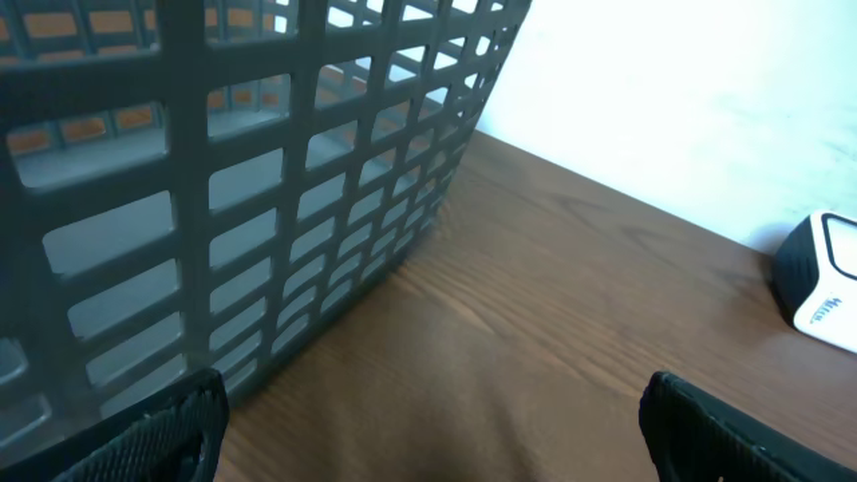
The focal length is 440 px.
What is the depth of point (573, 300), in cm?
38.0
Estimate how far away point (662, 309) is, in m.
0.40
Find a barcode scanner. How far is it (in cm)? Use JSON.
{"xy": [820, 279], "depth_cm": 40.3}
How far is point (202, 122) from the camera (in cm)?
9.8
